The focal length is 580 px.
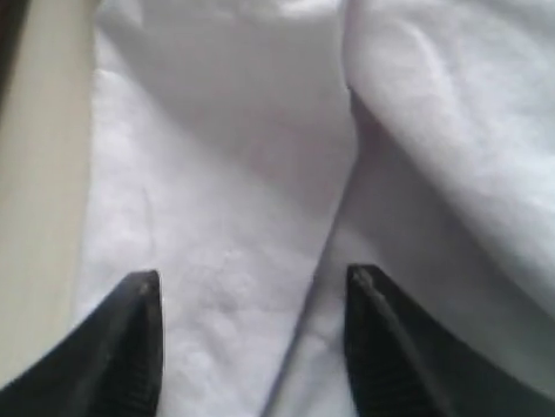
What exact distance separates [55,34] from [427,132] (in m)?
0.11

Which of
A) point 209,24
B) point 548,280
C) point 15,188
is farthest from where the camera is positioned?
point 15,188

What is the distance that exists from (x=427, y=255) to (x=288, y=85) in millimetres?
47

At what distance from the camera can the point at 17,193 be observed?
0.15 metres

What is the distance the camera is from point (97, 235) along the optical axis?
147 millimetres

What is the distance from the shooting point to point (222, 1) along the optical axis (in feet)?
0.40

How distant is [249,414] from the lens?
0.13 m

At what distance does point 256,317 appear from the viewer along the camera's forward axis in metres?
0.13

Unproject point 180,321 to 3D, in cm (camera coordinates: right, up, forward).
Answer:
(-2.2, -2.6, 13.5)

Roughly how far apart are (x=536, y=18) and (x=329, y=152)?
0.05m

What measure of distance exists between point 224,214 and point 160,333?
0.113ft

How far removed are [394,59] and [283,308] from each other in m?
0.06

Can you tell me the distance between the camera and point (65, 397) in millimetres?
74

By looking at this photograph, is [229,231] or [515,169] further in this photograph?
[229,231]

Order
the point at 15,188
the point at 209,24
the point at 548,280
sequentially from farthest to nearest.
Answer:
1. the point at 15,188
2. the point at 209,24
3. the point at 548,280

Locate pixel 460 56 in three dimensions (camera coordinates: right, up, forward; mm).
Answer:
(34, 28, 107)

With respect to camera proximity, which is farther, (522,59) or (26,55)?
(26,55)

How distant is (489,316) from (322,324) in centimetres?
3.5

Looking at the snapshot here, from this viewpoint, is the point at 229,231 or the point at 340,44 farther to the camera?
the point at 229,231

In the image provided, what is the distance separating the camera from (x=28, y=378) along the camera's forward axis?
7.9 cm

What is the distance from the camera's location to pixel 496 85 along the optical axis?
0.10m

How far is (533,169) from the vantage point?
0.10 m

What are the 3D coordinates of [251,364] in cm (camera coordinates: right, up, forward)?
(-0.6, -3.5, 13.4)
